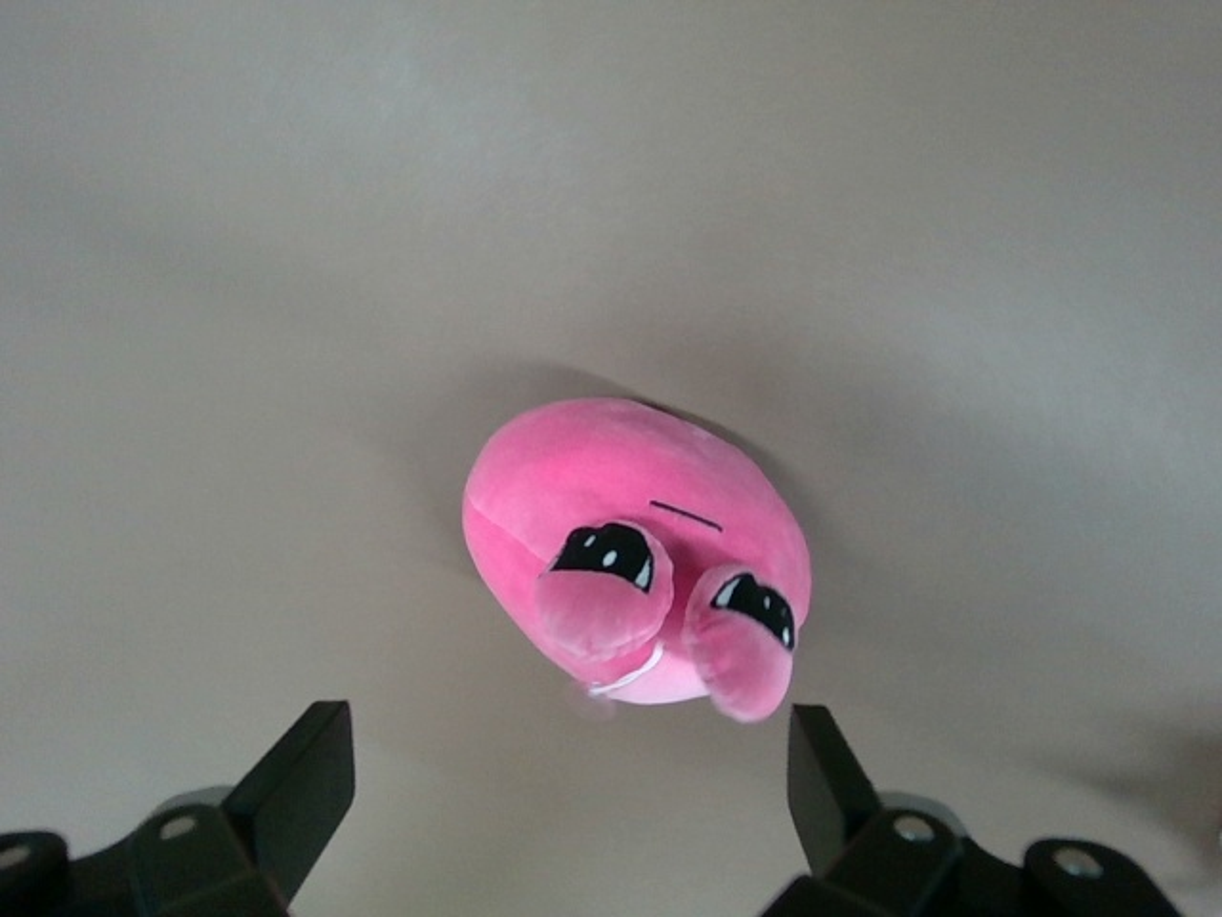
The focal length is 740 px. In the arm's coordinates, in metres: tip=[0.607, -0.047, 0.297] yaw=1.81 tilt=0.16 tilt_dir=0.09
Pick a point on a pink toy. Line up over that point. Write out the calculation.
Pink toy: pixel (631, 539)
Going straight down, the gripper lands at: (599, 534)
Error right in the image ≈ 0.013 m
Error up in the image ≈ -0.002 m
Image right, in the arm's axes = (cos(yaw), sin(yaw)) = (cos(1.81), sin(1.81)) = (-0.237, 0.972)
Image up, in the arm's axes = (-sin(yaw), cos(yaw)) = (-0.972, -0.237)
Move = error right × image right + error up × image up = 0.013 × (-0.237, 0.972) + (-0.002) × (-0.972, -0.237) = (-0.001, 0.013) m
Goal = tip + move = (0.607, -0.047) + (-0.001, 0.013) = (0.606, -0.034) m
Distance to move = √((-0.001)² + 0.013²) = 0.013 m
Lined up before moving (within 0.02 m)? 0.013 < 0.02, so yes
